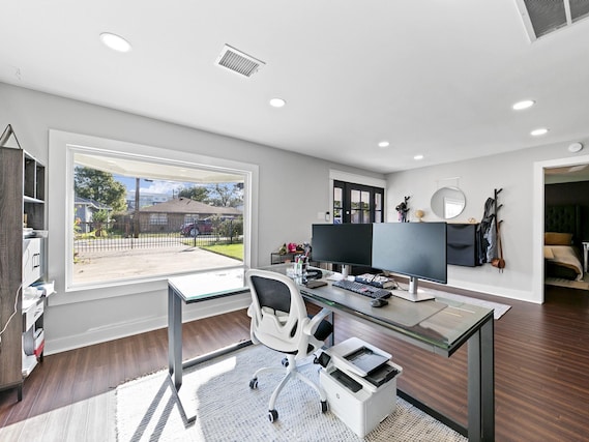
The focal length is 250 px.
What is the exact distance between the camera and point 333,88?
217 cm

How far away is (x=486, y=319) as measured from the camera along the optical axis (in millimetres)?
1266

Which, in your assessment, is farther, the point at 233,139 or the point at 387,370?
the point at 233,139

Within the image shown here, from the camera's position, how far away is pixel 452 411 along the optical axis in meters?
1.62

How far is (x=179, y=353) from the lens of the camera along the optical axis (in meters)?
1.86

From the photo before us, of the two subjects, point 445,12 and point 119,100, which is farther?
point 119,100

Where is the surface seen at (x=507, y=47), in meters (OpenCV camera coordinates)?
(1.41, -1.15, 1.57)

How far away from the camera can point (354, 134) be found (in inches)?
131

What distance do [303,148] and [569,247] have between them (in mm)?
5905

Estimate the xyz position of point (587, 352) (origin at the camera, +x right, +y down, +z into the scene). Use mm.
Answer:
(2782, 1246, 2225)

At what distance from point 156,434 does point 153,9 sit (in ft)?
7.96

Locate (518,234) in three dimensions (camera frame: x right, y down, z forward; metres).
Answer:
(3.70, 0.22, 3.93)

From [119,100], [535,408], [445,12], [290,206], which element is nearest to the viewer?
[445,12]

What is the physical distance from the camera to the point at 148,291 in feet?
9.66

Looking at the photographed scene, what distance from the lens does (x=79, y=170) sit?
2668 millimetres

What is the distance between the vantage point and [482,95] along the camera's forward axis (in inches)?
86.8

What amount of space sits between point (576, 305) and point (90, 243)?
21.0 feet

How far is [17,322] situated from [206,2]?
93.9 inches

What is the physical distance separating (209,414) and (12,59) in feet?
9.34

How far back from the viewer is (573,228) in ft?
18.7

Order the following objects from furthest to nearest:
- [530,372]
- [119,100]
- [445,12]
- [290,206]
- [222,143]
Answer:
[290,206] → [222,143] → [119,100] → [530,372] → [445,12]

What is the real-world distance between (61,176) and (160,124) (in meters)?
1.09

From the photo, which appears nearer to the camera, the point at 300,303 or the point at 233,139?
the point at 300,303
